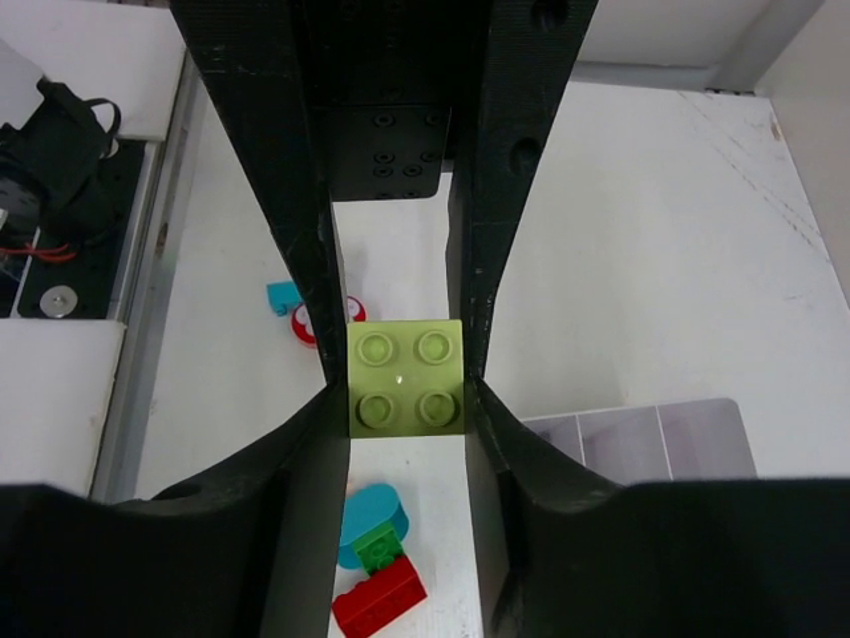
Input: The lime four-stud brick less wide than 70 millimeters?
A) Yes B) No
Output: A) Yes
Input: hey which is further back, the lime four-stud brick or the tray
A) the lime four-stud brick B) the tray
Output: B) the tray
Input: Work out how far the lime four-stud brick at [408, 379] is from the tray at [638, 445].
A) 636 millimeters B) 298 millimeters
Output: B) 298 millimeters
